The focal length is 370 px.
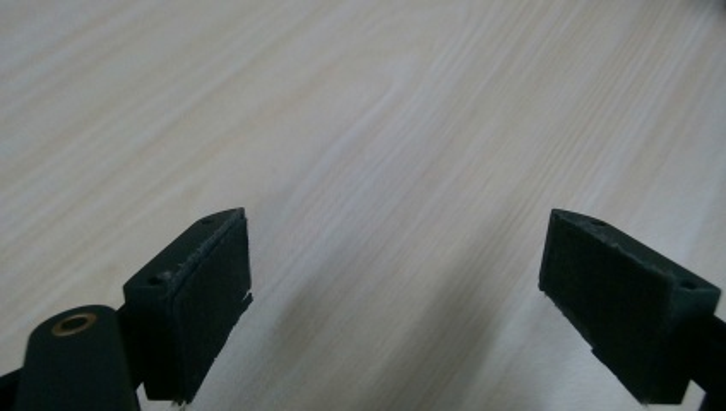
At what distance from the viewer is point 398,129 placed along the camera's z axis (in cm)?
14.9

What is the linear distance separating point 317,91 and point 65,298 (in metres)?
0.119

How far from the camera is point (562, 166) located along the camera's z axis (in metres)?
0.141

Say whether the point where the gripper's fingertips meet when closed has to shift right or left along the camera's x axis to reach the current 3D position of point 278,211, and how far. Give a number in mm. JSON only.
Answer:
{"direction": "left", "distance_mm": 40}

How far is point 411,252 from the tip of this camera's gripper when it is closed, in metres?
0.018

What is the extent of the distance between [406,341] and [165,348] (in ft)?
0.238

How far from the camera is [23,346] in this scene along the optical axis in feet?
0.347

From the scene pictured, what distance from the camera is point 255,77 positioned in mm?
162

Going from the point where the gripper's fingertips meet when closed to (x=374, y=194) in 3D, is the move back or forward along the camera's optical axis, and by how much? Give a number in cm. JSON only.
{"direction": "forward", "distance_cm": 2.4}

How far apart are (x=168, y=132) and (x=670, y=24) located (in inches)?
9.00

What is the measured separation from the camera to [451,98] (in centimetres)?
15.5

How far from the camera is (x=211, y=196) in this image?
0.455 ft

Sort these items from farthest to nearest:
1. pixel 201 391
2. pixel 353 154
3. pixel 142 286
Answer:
1. pixel 353 154
2. pixel 201 391
3. pixel 142 286

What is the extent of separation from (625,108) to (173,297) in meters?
0.175

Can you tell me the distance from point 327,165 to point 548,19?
0.420ft

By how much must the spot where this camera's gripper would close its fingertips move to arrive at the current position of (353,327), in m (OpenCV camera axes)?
(-0.013, 0.031, 0.005)

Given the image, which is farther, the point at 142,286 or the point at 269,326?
the point at 269,326

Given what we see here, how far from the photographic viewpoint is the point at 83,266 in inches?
5.07

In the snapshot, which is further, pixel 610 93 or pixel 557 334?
pixel 610 93

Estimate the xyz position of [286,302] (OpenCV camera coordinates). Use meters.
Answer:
(-0.025, 0.032, 0.122)

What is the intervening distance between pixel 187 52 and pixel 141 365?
0.150m

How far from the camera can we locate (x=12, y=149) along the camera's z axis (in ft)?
0.492

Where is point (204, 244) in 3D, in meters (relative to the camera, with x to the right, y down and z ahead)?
(-0.033, 0.008, 0.077)

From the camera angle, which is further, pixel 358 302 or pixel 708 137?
pixel 708 137

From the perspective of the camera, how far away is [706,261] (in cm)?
12.4

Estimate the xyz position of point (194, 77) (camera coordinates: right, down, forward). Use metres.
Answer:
(-0.075, -0.056, 0.163)

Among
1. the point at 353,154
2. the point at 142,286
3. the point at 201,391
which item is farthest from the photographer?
the point at 353,154
